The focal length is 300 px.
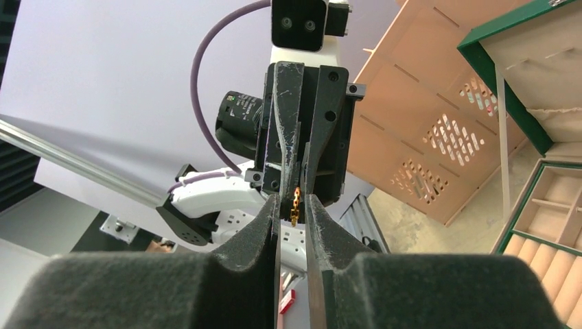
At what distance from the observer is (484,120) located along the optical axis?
1.412 feet

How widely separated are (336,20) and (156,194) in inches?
29.80

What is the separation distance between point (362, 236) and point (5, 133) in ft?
3.005

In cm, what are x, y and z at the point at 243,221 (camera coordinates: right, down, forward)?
(-9.4, 9.1, 52.6)

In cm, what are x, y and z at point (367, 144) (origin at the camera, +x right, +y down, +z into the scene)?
(10.5, -3.6, 44.1)

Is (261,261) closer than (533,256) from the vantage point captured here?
Yes

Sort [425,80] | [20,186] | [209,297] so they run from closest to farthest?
1. [209,297]
2. [425,80]
3. [20,186]

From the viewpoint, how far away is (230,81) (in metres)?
0.711

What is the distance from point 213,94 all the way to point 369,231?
0.498 m

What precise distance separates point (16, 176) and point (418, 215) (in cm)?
400.7

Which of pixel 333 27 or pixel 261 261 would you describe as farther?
pixel 333 27

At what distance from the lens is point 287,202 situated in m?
0.154

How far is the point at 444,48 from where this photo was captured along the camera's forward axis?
15.31 inches

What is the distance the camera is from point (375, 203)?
0.756m

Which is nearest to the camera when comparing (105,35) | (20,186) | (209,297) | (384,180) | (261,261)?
(209,297)

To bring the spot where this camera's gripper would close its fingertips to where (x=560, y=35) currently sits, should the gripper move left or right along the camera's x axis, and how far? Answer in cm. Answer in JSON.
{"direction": "right", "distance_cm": 21.9}

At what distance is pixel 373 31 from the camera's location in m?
0.670

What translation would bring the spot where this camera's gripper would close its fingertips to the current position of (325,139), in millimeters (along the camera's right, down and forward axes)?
(20, -34, 41)

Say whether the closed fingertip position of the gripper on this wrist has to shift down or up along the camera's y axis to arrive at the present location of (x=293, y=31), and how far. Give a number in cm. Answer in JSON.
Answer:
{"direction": "up", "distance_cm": 12.1}

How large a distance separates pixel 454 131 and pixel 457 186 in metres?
0.095

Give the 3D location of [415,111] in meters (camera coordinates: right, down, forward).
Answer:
(0.169, -0.083, 0.423)

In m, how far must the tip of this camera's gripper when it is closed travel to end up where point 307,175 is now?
0.024

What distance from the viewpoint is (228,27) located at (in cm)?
66.2

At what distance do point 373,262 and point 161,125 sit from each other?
805 millimetres

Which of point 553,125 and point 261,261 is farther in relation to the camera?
point 553,125

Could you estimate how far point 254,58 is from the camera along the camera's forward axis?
690mm

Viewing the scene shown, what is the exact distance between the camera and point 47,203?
326.7 centimetres
